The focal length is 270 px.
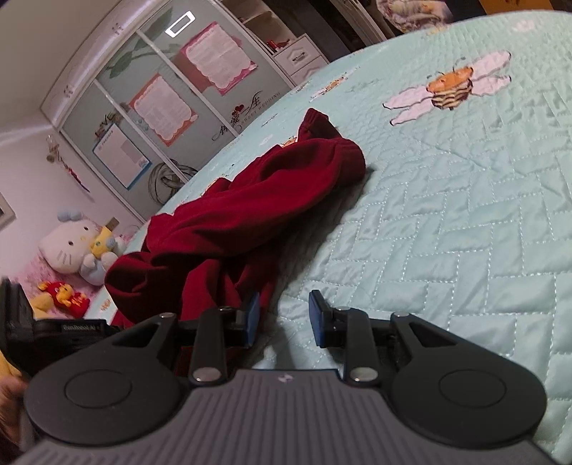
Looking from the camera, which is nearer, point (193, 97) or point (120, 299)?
point (120, 299)

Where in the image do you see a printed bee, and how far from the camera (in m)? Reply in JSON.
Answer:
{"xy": [450, 89], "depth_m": 0.235}

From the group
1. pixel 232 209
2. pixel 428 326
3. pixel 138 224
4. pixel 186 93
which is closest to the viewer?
pixel 428 326

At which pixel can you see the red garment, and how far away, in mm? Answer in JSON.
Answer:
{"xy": [250, 200], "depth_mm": 192}

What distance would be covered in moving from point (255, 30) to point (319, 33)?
2.289 meters

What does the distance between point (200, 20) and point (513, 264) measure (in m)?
2.771

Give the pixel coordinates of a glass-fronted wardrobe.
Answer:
[150, 89]

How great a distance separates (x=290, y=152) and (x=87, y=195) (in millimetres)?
2766

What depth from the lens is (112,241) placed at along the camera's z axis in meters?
1.480

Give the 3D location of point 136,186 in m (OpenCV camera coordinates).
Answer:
(-1.593, -0.504, 2.499)

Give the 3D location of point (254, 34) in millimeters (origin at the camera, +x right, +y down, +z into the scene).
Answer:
(-294, -1818, 1927)

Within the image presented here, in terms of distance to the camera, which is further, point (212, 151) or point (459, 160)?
point (212, 151)

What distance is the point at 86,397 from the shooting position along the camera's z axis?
0.038 meters

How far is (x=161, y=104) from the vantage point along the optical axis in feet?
7.091

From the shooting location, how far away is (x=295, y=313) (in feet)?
0.554

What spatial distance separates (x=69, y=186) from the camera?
189.8 cm

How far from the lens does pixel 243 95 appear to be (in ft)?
7.282

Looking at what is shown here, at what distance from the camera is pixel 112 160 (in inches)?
91.22

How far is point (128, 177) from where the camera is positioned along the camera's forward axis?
8.001ft

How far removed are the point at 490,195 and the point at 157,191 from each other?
2.882 metres
